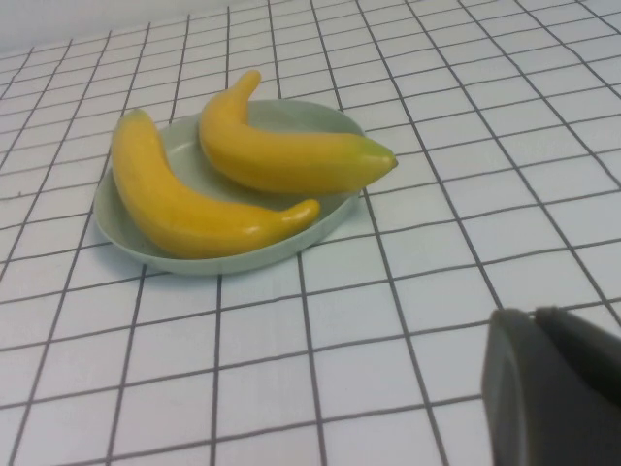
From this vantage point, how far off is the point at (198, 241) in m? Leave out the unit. 0.346
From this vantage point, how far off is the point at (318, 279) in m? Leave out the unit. 0.343
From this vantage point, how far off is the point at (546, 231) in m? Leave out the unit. 0.343
